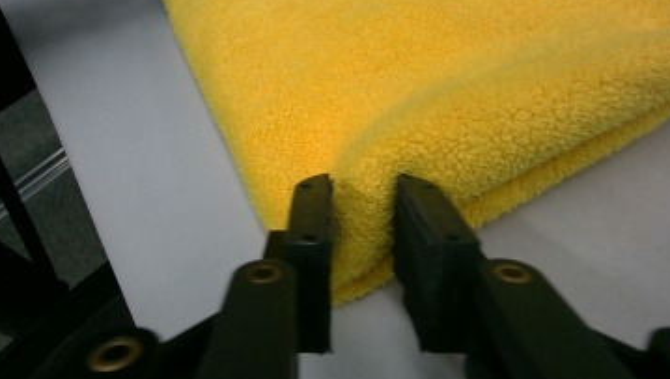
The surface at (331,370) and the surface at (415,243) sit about 0.052 m from each other.
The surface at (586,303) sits 0.104 m from the camera.
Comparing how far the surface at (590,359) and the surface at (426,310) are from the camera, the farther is the surface at (426,310).
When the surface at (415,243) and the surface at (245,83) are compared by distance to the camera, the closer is the surface at (415,243).
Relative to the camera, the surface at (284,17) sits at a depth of 0.174 m.
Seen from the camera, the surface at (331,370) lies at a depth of 0.110 m.
